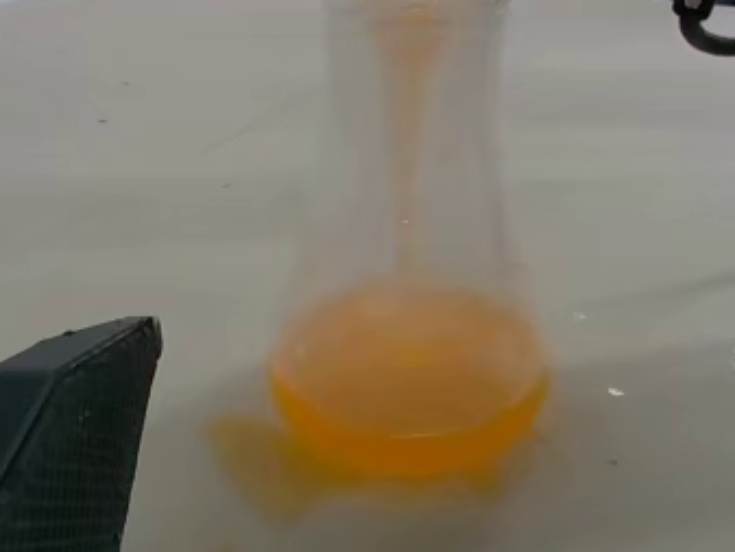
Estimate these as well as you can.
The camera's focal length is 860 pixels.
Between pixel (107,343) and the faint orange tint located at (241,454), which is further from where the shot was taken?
That's the faint orange tint located at (241,454).
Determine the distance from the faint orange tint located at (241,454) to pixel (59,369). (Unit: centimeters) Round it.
It's about 16 cm.
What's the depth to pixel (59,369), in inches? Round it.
The depth is 3 in.
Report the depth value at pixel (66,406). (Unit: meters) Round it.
Close to 0.07 m.
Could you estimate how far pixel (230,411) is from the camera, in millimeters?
Looks like 250 mm.
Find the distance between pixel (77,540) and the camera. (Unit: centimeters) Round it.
I'd say 8 cm.
